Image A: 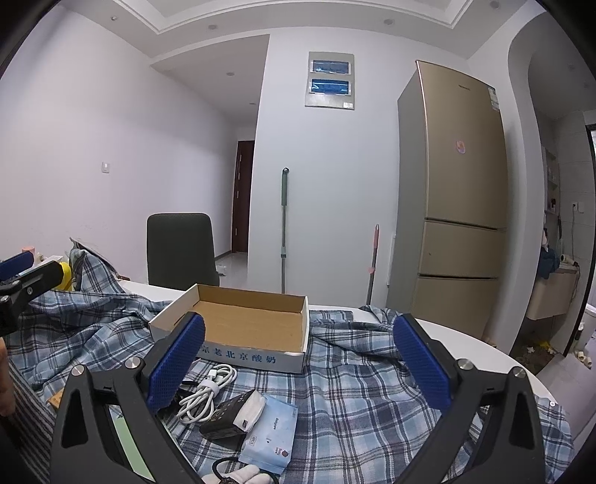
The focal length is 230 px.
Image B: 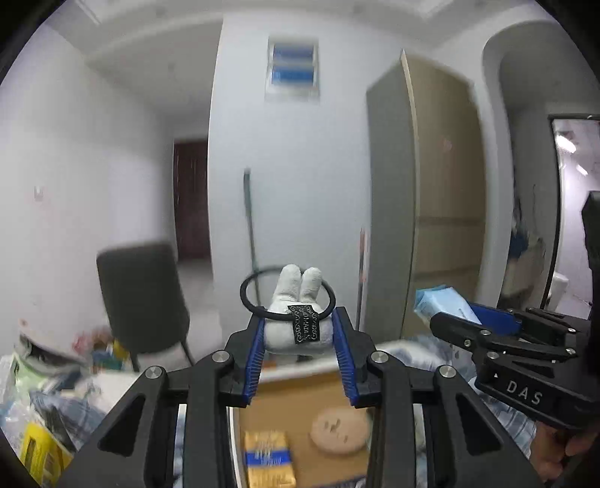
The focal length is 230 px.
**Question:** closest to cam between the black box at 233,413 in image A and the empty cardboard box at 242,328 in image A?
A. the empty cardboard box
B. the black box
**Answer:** B. the black box

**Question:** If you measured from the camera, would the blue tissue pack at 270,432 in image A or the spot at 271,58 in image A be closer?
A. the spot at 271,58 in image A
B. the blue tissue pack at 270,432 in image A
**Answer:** B. the blue tissue pack at 270,432 in image A

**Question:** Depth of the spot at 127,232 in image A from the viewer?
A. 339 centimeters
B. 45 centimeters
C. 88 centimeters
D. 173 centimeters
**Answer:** D. 173 centimeters

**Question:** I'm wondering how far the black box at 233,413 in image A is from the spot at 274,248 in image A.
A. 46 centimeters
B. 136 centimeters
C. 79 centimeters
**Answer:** B. 136 centimeters

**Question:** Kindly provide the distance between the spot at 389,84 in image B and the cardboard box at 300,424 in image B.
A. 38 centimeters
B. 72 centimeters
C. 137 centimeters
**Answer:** C. 137 centimeters

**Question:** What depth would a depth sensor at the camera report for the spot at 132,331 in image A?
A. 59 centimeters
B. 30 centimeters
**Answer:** B. 30 centimeters

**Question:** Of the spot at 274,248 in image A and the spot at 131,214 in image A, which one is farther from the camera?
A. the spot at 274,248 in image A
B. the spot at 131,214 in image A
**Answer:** B. the spot at 131,214 in image A

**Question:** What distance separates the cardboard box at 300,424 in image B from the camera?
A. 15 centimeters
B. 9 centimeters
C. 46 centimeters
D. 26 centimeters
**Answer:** D. 26 centimeters

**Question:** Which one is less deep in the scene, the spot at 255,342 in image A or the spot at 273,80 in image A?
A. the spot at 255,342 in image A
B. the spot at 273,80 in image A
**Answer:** A. the spot at 255,342 in image A

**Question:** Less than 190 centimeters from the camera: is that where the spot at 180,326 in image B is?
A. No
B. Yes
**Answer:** B. Yes

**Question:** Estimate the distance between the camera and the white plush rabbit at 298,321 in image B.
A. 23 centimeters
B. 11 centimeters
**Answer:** B. 11 centimeters

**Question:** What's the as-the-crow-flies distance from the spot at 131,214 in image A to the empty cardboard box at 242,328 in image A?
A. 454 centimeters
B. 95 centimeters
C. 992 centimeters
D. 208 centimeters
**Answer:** D. 208 centimeters

